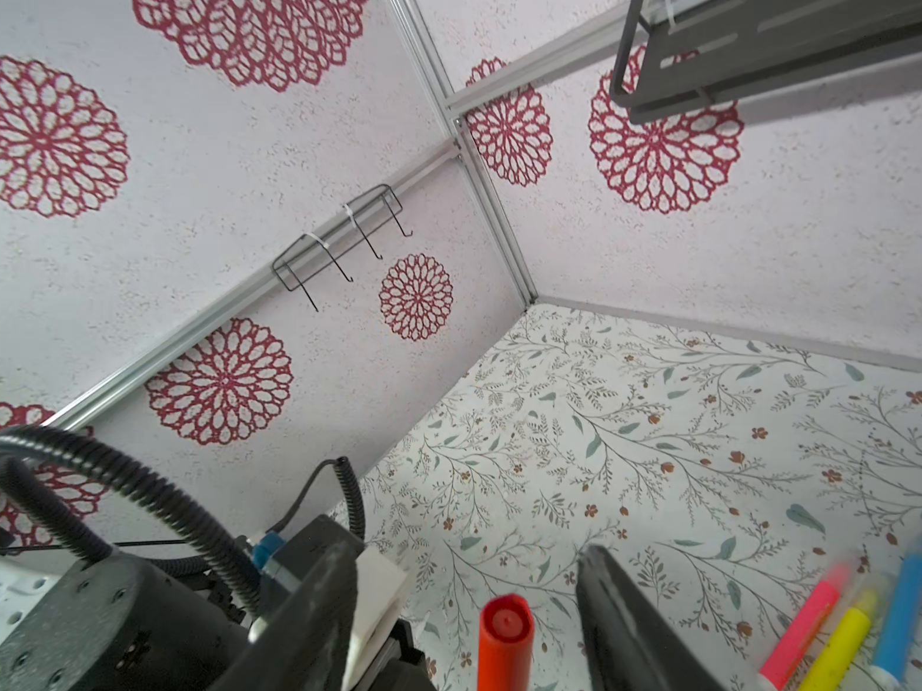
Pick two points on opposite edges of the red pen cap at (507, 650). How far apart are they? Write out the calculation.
Physical span ≈ 1.5 cm
Edges: (479, 649), (531, 651)
Span in pixels = √((531 − 479)² + (651 − 649)²) = 52 px
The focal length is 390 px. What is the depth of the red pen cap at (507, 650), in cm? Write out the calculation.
Depth = focal length × physical span / span in pixels = 390 × 1.5 / 52 = 11.2 cm
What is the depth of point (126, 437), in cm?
59.7
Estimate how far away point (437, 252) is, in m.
0.830
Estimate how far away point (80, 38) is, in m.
0.493
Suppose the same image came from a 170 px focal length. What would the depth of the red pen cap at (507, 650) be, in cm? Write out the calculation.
Depth = focal length × physical span / span in pixels = 170 × 1.5 / 52 = 4.9 cm
